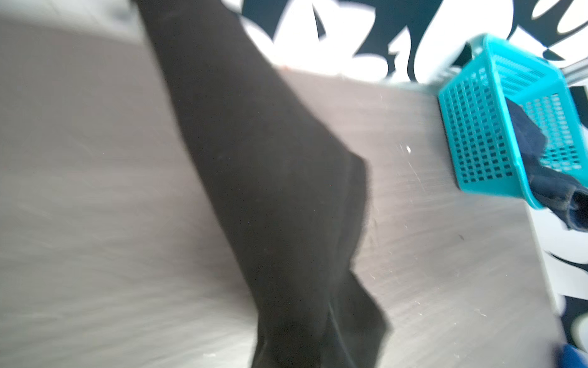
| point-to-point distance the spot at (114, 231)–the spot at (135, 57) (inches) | 6.4 |
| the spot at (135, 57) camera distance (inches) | 8.5 |
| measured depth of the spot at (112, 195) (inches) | 7.5 |
